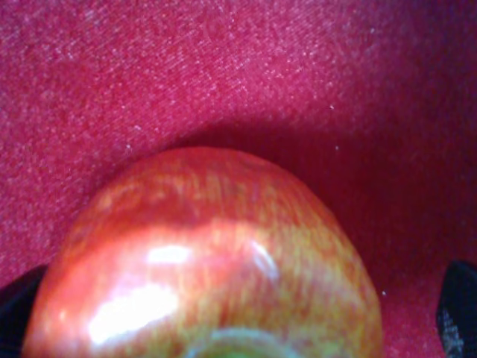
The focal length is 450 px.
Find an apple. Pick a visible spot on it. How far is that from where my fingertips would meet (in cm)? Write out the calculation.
Where the fingertips would meet: pixel (255, 292), depth ≈ 12.4 cm
Apple: pixel (209, 253), depth ≈ 7.5 cm
Forward = object depth − fingertip depth = 7.5 − 12.4 = -4.9 cm
Right of the fingertips ≈ -0.9 cm
Down from the fingertips ≈ -1.8 cm
Straight-line distance = √(forward² + right² + down²) = √((-4.9)² + (-0.9)² + (-1.8)²) = 5.3 cm
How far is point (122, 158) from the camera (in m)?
0.133
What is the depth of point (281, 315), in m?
0.076
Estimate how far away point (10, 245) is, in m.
0.139
